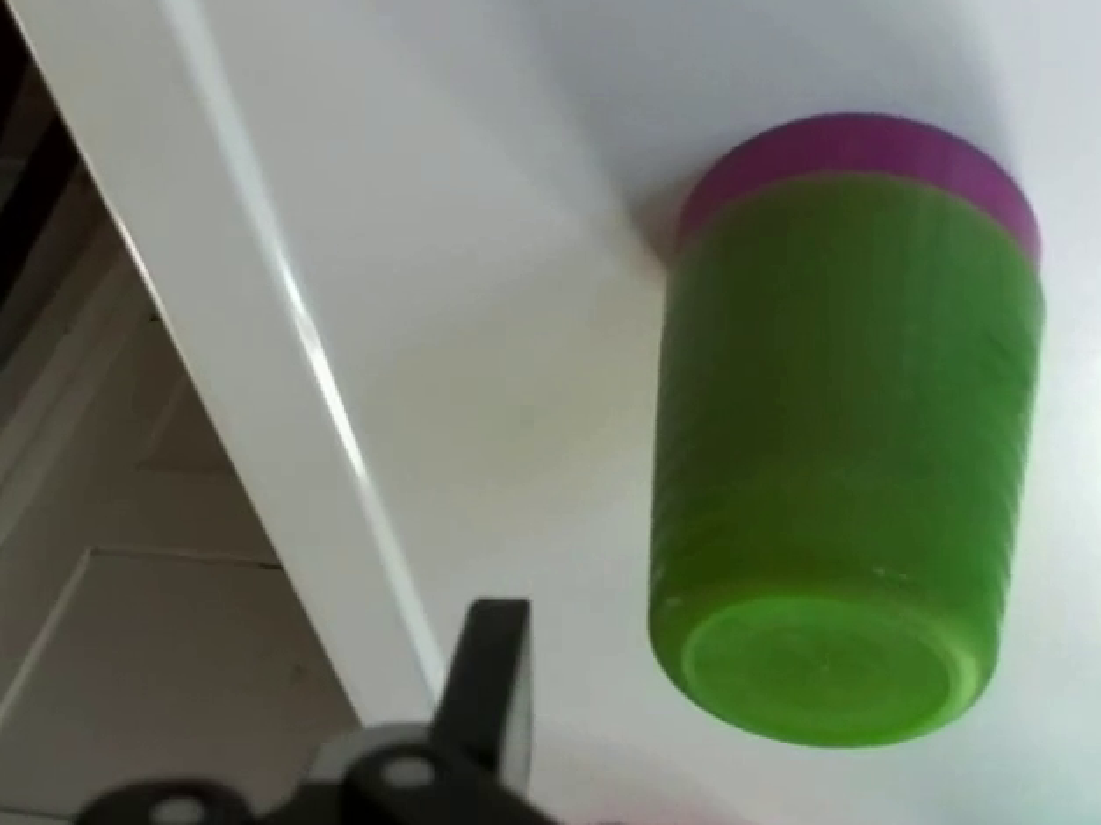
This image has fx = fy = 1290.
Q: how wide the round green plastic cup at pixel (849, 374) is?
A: About 6.4 centimeters.
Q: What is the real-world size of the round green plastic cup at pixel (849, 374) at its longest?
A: Roughly 11.5 centimeters at its longest.
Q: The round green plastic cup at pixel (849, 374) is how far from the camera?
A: Depth: 20.8 centimeters.
